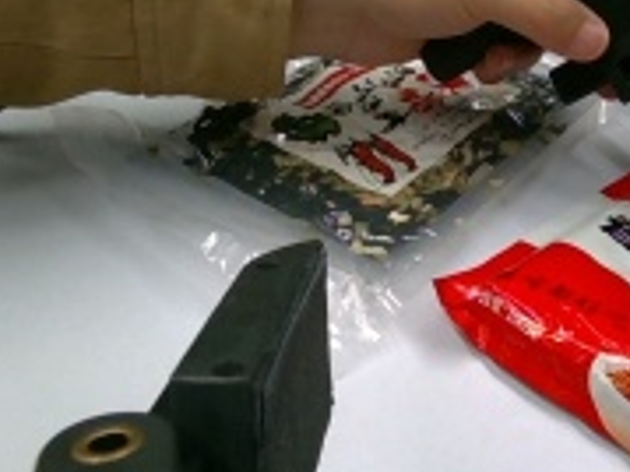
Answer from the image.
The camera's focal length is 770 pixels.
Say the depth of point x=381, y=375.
Its depth is about 28.2 cm.
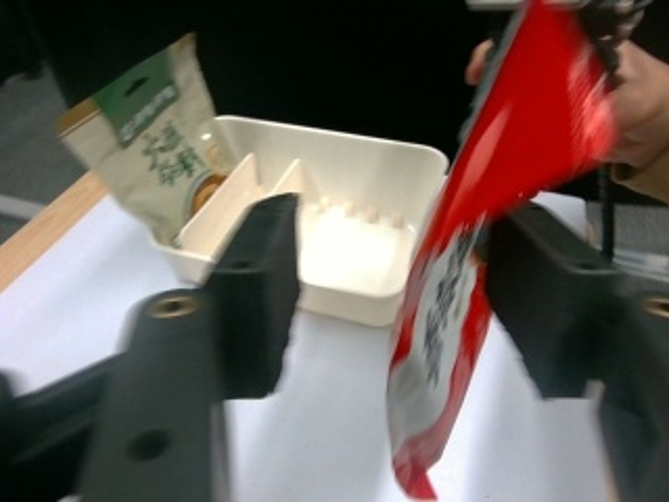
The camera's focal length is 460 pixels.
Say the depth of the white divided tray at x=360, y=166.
Its depth is about 42.1 cm.
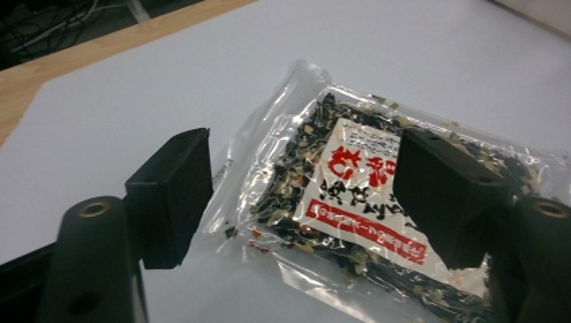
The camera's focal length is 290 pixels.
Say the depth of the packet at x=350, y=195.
Its depth is about 20.2 cm.
